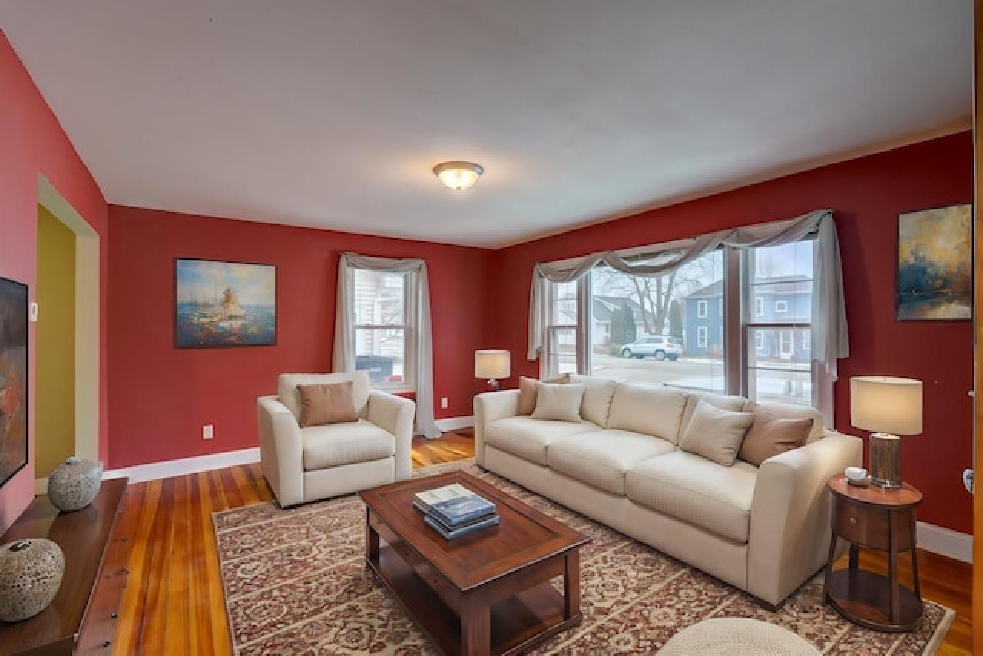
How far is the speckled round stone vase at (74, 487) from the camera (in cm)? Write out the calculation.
Edges: (46, 485), (101, 485)
True size: about 24.3 cm
Apparent size = 101 - 46 = 55 px
Focal length: about 460 px
Distance from the camera = focal length * true size / apparent size = 460 * 24.3 / 55 = 203.2 cm
